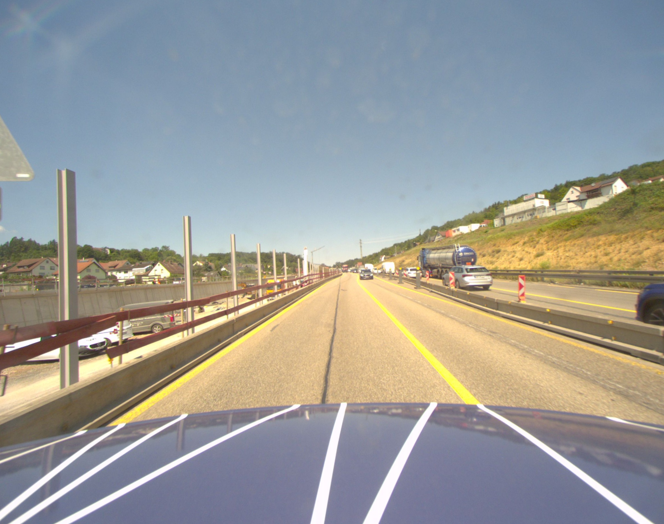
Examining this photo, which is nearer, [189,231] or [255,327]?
[255,327]

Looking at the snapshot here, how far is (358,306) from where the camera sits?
1138cm

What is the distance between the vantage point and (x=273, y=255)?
26706 mm

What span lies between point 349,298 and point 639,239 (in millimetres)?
21399

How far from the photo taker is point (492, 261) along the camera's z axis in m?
35.4

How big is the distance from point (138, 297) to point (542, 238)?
53.2 m

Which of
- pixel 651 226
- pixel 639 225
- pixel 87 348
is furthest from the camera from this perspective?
pixel 639 225

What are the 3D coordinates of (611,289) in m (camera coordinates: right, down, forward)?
(13.80, 1.36, 12.41)

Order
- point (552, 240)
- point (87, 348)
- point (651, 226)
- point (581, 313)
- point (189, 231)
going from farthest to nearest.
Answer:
point (552, 240), point (651, 226), point (189, 231), point (581, 313), point (87, 348)

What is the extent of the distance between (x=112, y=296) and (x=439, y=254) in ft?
130

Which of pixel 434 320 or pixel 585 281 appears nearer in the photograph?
pixel 434 320

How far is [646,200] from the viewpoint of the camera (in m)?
21.5

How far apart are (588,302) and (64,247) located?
54.0 ft

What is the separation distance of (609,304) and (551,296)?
9.01 ft

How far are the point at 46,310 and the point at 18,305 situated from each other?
6.98ft

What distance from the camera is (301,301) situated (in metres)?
14.1

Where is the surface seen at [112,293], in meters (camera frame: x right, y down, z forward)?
(-26.97, 3.92, 33.96)

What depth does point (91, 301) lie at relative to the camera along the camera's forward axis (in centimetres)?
3064

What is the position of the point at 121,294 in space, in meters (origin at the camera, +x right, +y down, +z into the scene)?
(-26.93, 4.28, 35.27)

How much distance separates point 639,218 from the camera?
2001 cm

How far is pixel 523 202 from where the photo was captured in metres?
74.1

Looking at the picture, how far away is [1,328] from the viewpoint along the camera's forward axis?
885 inches
